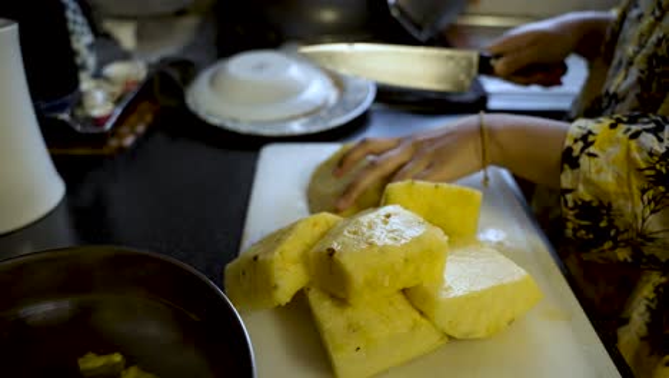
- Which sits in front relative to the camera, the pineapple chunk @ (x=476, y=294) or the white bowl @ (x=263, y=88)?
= pineapple chunk
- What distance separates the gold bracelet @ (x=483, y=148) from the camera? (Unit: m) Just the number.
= 0.825
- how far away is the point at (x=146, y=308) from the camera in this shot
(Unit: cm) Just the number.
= 64.7
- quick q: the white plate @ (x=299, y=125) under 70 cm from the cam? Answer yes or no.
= no
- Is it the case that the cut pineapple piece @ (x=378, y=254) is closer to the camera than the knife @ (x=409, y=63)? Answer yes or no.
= yes
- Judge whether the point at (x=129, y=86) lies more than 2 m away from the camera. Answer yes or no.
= no
